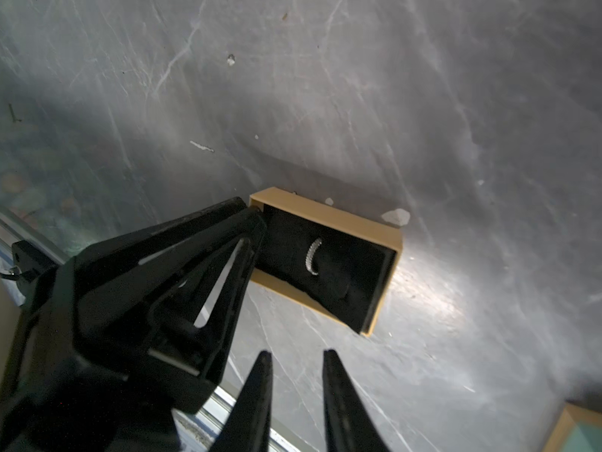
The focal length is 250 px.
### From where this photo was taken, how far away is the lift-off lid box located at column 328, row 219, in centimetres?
about 13.1 centimetres

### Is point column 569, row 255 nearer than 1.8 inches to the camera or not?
nope

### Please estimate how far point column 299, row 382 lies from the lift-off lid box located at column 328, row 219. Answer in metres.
about 0.130 metres

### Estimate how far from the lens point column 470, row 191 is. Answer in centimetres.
about 12.0 centimetres

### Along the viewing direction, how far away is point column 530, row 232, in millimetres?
about 117 millimetres

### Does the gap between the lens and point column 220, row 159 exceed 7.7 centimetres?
yep

